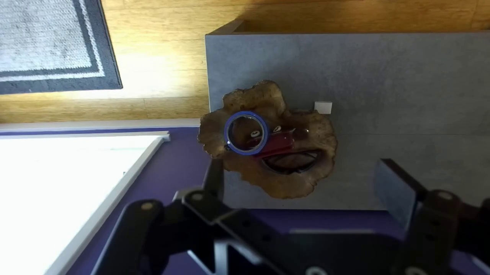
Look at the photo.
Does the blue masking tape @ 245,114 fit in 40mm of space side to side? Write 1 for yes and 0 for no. 0
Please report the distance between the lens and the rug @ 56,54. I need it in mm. 1417mm.
